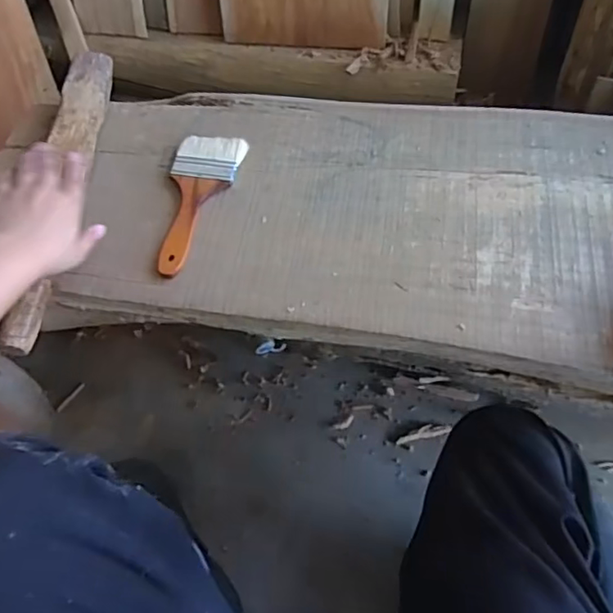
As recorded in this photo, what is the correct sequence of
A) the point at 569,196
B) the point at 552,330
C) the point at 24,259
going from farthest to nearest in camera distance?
the point at 569,196, the point at 552,330, the point at 24,259

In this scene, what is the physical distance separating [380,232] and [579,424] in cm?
42.2

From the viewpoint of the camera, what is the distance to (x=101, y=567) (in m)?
0.354

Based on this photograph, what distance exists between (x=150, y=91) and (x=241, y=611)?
747 millimetres

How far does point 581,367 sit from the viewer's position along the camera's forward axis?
0.511 m

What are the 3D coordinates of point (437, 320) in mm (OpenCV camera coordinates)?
(124, 11, 544)

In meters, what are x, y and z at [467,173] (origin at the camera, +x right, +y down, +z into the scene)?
(0.177, -0.147, 0.613)

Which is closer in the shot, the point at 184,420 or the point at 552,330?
the point at 552,330

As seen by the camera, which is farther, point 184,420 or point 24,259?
point 184,420

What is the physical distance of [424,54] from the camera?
826mm

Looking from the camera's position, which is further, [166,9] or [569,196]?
[166,9]

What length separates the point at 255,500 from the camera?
791mm

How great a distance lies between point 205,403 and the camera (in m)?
0.848

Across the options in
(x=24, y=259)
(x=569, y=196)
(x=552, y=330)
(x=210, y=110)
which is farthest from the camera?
(x=210, y=110)

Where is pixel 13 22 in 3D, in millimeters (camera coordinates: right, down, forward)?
(-456, -442, 833)

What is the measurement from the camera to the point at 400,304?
553 mm

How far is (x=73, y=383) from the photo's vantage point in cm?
85.6

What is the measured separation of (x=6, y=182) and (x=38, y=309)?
122 mm

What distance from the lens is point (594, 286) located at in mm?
547

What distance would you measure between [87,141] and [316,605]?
1.968ft

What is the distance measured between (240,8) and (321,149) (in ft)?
1.126

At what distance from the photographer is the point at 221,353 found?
2.870 feet

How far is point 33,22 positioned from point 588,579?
101.2 cm
